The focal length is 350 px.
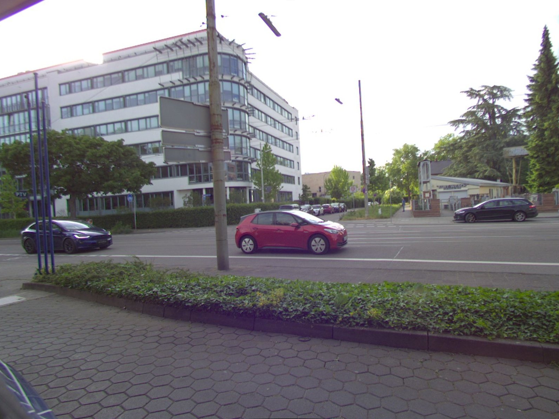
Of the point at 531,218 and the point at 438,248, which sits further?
the point at 531,218

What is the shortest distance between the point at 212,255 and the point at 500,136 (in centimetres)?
7930

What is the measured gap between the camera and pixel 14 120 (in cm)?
5184

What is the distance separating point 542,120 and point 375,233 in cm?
3377

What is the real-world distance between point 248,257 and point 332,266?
360cm

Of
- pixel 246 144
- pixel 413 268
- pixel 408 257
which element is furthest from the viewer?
pixel 246 144

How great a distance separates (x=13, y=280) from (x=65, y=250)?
25.5 feet

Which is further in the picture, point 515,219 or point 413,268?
point 515,219

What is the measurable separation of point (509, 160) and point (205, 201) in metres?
59.0

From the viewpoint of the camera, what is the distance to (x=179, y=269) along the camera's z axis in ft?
34.1

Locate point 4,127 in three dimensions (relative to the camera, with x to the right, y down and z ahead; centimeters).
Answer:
(-4041, -1169, 5281)

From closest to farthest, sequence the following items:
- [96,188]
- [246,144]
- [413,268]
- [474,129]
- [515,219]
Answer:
[413,268], [515,219], [96,188], [246,144], [474,129]

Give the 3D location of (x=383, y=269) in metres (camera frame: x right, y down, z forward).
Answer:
(2.71, 1.50, 8.98)

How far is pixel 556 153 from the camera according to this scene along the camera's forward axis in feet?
121

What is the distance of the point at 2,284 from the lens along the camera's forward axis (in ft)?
31.4

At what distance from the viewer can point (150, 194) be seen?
44466 mm

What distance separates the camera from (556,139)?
119 feet

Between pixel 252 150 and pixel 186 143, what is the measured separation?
44.0 meters

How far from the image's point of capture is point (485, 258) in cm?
949

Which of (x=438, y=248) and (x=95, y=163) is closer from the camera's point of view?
(x=438, y=248)

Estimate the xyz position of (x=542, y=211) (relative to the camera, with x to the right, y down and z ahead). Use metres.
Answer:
(19.33, 0.12, 24.93)

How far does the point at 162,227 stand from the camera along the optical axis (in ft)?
112

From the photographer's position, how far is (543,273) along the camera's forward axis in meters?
6.92
